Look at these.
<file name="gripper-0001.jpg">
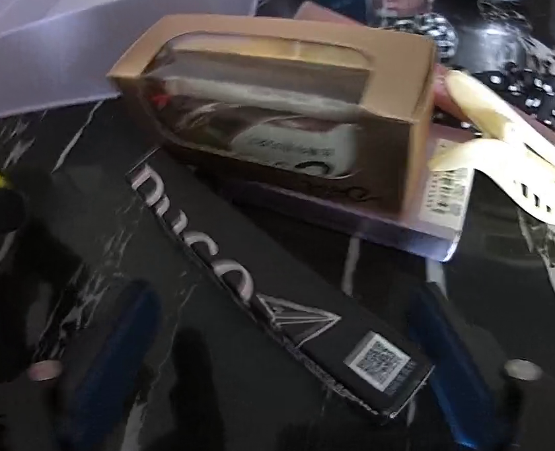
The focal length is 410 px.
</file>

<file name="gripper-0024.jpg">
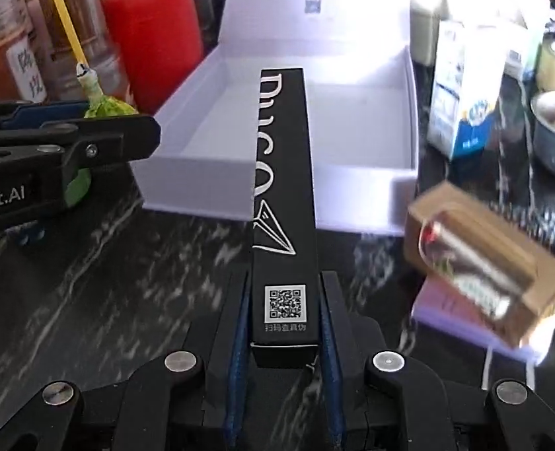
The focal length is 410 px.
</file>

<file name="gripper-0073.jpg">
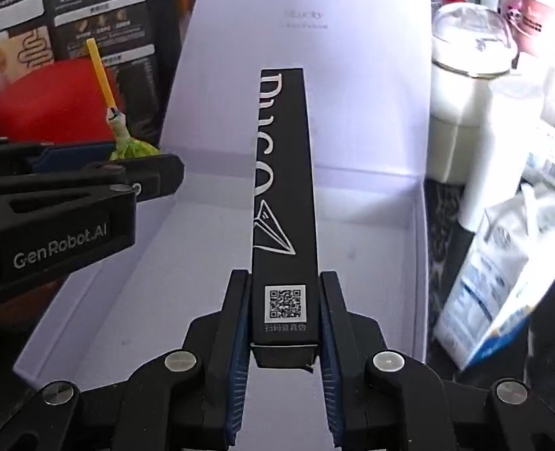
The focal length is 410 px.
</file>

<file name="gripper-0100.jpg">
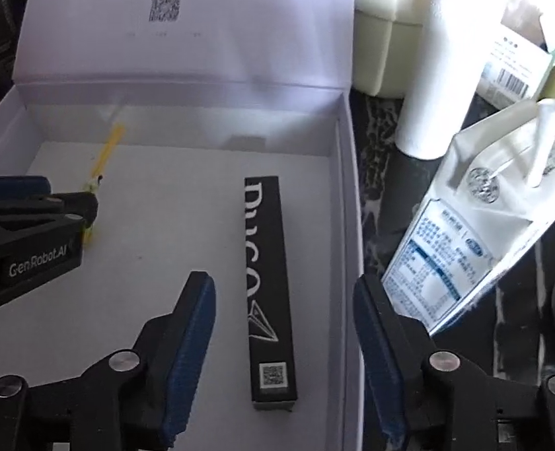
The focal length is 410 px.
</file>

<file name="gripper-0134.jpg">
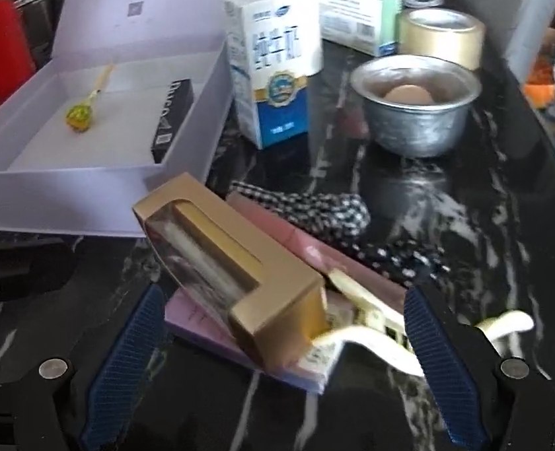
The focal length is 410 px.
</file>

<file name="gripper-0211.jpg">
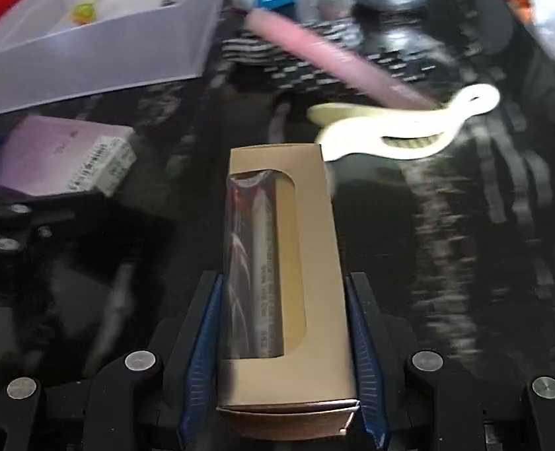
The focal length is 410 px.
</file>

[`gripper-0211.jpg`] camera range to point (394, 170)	20.4 centimetres
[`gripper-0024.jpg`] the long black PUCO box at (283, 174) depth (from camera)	13.1 centimetres
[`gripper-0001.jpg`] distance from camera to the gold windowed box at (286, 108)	10.5 centimetres
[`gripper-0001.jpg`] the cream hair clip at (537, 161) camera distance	11.4 centimetres
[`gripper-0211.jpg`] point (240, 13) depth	33.8 centimetres
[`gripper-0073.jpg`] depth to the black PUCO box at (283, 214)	12.2 centimetres
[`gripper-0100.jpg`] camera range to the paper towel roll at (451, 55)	19.8 centimetres
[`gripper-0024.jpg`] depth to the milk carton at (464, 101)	30.1 centimetres
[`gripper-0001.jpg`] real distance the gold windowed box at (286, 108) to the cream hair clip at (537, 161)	8.5 centimetres
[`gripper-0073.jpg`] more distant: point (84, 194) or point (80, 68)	Point (80, 68)
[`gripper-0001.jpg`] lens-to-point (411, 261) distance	13.4 centimetres
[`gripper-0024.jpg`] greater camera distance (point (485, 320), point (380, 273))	Point (380, 273)
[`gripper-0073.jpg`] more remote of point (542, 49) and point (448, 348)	Point (542, 49)
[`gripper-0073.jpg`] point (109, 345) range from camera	27.0 centimetres
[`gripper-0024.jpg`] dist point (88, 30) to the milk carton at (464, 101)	33.7 centimetres
